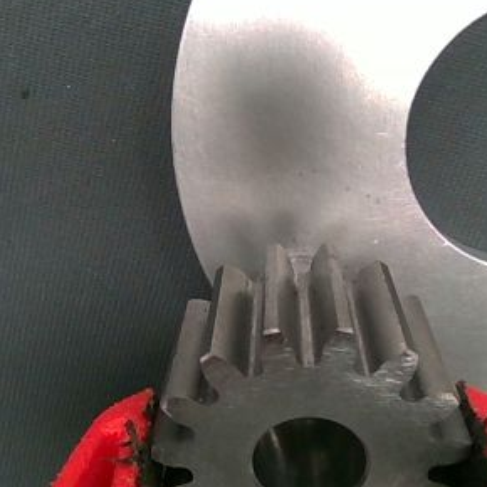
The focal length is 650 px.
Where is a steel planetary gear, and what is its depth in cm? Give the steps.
Location: (309, 415)
Edges: (170, 372), (462, 456)
Apparent size = √((462 - 170)² + (456 - 372)²) = 304 px
True size ≈ 4.0 cm
Depth = focal length × true size / apparent size = 650 × 4.0 / 304 = 8.6 cm
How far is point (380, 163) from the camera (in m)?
0.121
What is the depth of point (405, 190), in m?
0.123
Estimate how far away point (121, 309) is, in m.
0.141
